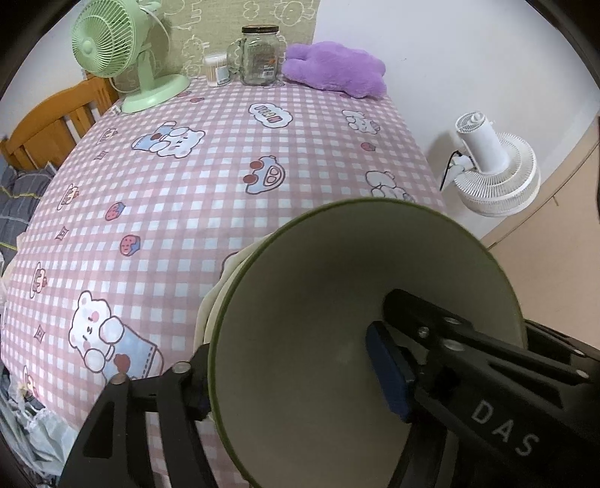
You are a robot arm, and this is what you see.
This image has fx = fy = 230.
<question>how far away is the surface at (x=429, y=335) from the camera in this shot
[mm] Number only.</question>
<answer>77</answer>
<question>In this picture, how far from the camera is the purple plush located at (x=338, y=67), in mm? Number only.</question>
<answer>337</answer>
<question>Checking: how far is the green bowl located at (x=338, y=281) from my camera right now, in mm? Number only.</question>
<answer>110</answer>
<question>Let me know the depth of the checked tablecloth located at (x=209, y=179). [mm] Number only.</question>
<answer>243</answer>
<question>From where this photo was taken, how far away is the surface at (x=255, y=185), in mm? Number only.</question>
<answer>246</answer>
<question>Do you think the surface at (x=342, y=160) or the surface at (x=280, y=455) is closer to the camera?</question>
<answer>surface at (x=280, y=455)</answer>
